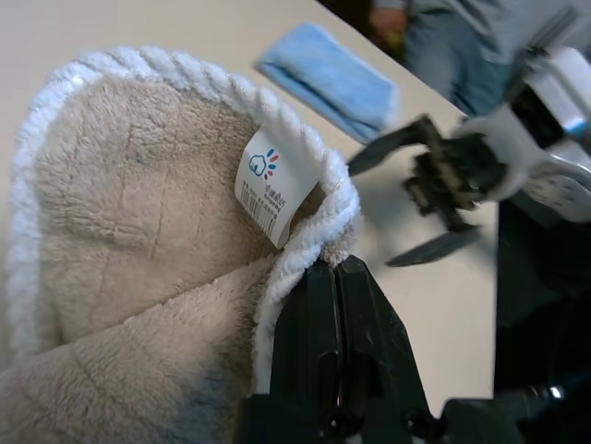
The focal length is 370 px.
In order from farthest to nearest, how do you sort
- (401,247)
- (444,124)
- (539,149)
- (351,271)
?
(444,124) > (401,247) > (539,149) > (351,271)

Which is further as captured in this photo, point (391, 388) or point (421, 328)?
point (421, 328)

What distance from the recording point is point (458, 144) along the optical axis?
0.870 ft

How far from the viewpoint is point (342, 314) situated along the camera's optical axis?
0.087 meters

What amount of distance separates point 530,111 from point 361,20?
2.623ft

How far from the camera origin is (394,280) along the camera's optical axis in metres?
0.314

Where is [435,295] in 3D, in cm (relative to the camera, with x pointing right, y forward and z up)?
(12.7, 32.8, -6.3)

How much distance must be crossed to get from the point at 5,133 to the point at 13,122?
0.037 feet

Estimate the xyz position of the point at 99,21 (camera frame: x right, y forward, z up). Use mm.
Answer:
(-182, 330, 190)

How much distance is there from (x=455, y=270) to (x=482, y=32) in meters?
0.743

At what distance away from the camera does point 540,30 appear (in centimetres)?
82.5

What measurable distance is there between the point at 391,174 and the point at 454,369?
213 mm

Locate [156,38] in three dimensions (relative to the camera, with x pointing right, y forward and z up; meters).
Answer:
(-0.138, 0.354, 0.186)

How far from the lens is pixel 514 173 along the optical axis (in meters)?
0.256

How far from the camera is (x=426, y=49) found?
34.60 inches

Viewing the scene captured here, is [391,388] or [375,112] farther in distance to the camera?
[375,112]

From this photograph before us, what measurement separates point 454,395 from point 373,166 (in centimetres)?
18.4

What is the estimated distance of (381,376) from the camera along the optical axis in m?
0.070

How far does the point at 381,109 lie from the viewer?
43.6cm

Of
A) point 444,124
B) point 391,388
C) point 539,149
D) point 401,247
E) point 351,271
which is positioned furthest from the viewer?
point 444,124

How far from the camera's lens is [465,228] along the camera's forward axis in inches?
10.36

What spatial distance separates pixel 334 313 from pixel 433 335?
24.7cm
